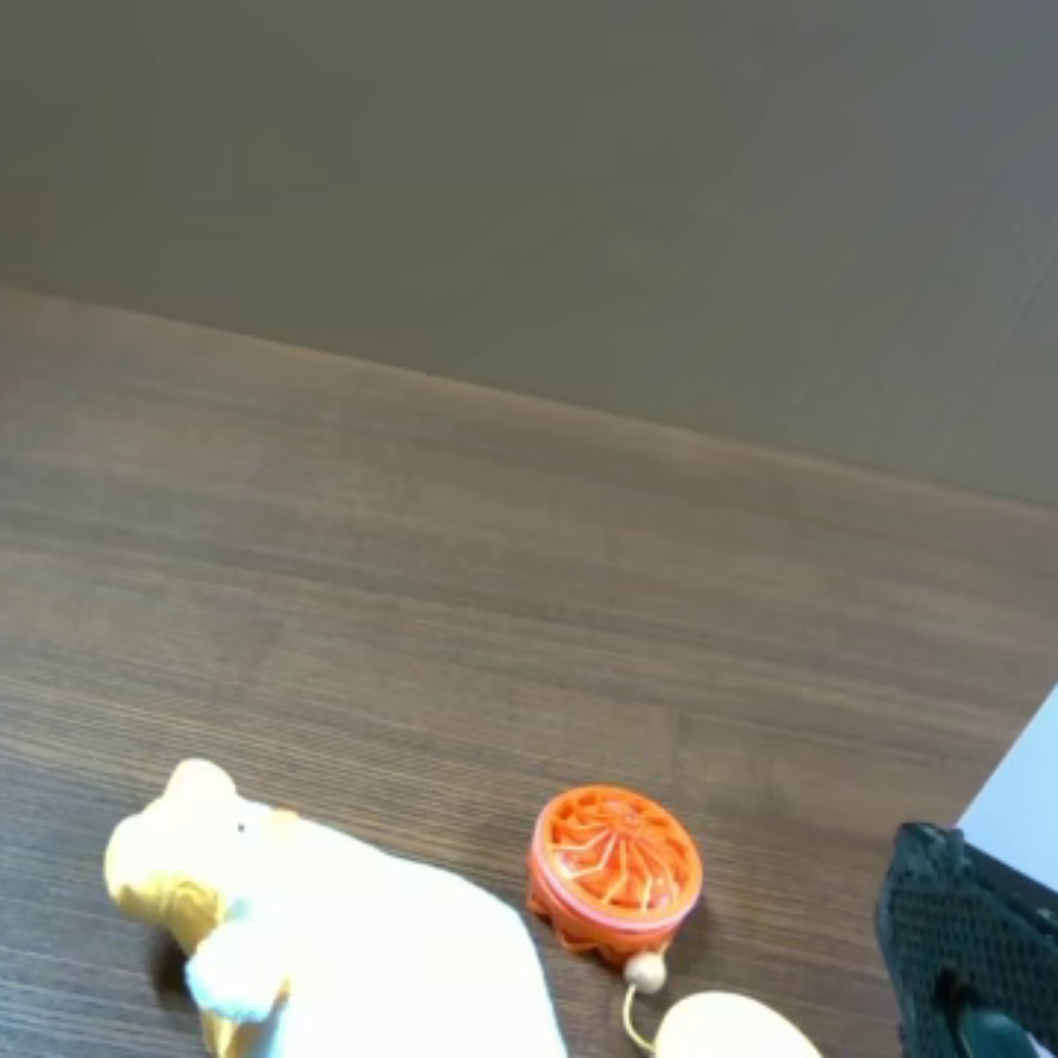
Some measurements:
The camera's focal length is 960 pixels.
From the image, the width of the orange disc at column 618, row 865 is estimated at 5.0 cm.
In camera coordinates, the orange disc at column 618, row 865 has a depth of 28.5 cm.
